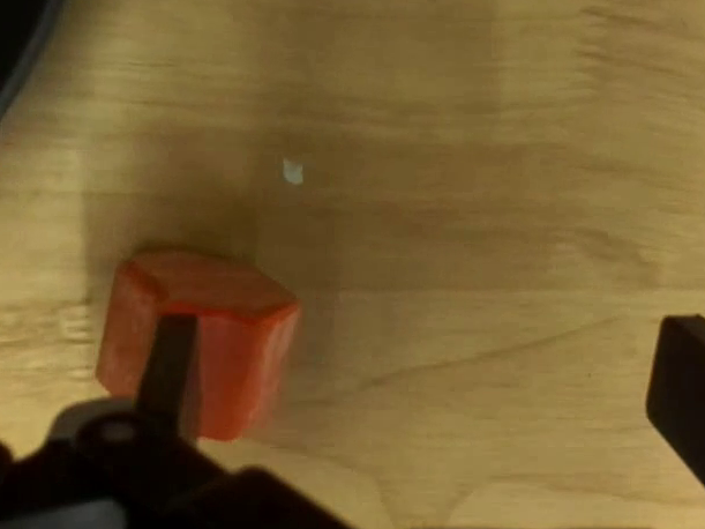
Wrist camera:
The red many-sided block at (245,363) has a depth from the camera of 6.6 inches.
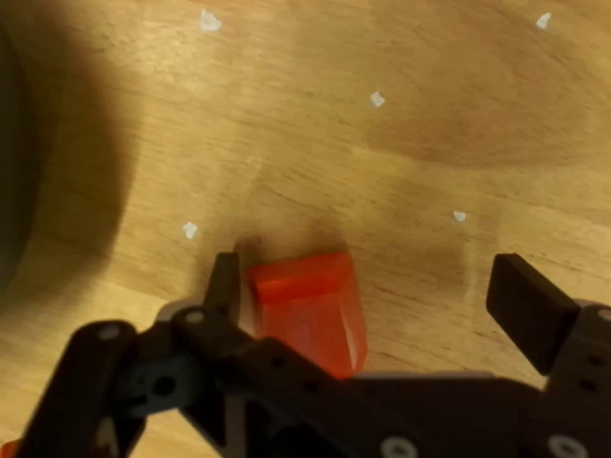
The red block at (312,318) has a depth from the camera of 5.6 inches.
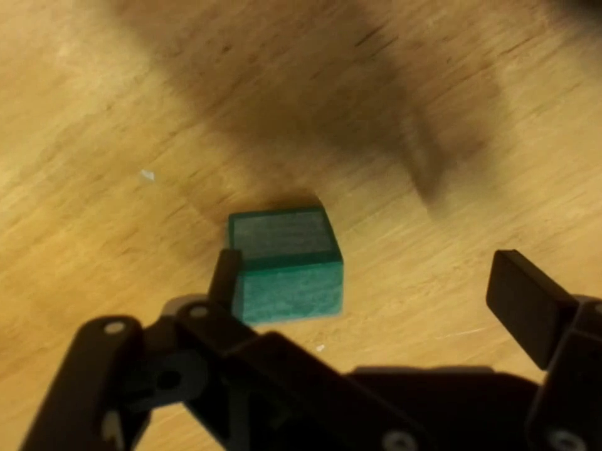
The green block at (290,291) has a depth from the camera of 6.5 inches.
